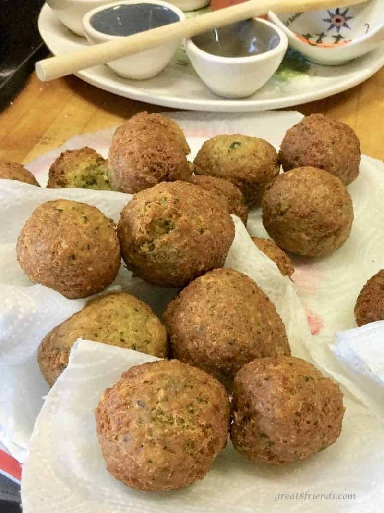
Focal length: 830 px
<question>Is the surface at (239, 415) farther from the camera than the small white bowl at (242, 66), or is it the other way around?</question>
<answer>The small white bowl at (242, 66).</answer>
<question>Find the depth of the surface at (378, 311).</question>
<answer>33.9 centimeters.</answer>
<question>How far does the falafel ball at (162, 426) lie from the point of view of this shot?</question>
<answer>27.1 centimeters.</answer>
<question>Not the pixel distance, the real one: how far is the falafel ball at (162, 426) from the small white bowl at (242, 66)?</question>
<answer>25.4 centimeters.</answer>
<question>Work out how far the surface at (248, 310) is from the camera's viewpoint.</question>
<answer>30.7 centimeters.</answer>
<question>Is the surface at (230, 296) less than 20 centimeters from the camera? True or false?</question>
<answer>False.</answer>
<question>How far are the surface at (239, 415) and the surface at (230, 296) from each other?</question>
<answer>4.5 centimeters.</answer>
